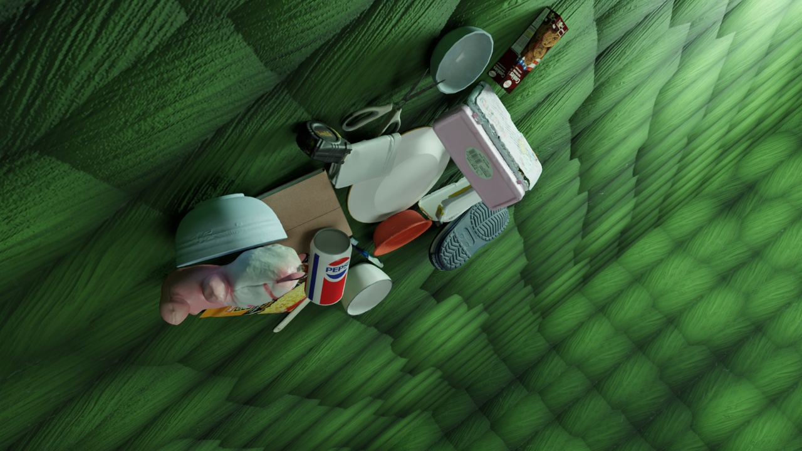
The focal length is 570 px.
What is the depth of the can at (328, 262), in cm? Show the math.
Edge pixels: (334, 228), (321, 305)
Real size: about 13.5 cm
Size in the image = sqrt((334 - 321)^2 + (305 - 228)^2) = 78 px
Distance = focal length * real size / size in the image = 570 * 13.5 / 78 = 98.7 cm
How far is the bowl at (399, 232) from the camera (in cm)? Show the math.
Edge pixels: (372, 253), (431, 220)
Real size: about 13.2 cm
Size in the image = sqrt((431 - 372)^2 + (253 - 220)^2) = 68 px
Distance = focal length * real size / size in the image = 570 * 13.2 / 68 = 110.6 cm
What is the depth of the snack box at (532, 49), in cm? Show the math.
Edge pixels: (560, 15), (498, 84)
Real size: about 15.5 cm
Size in the image = sqrt((560 - 498)^2 + (84 - 15)^2) = 93 px
Distance = focal length * real size / size in the image = 570 * 15.5 / 93 = 95.0 cm
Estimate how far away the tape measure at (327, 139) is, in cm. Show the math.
Edge pixels: (298, 127), (344, 159)
Real size: about 7.8 cm
Size in the image = sqrt((344 - 298)^2 + (159 - 127)^2) = 56 px
Distance = focal length * real size / size in the image = 570 * 7.8 / 56 = 79.4 cm
